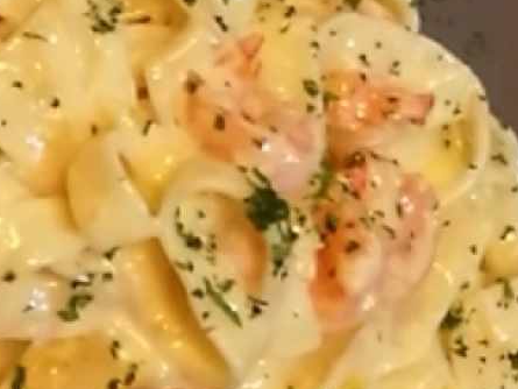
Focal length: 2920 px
1. Give the depth of the fettuccine pasta relative to the camera. [mm] Number only.
480
2. How far do you reckon the fettuccine pasta at pixel 70,127 is from the shrimp at pixel 371,240 (mm)? Number only.
60
3. Range to the shrimp at pixel 371,240 (mm)? Number only.
502
4. How far is point 416,333 from where the picture was taken (mm)? Number only.
512
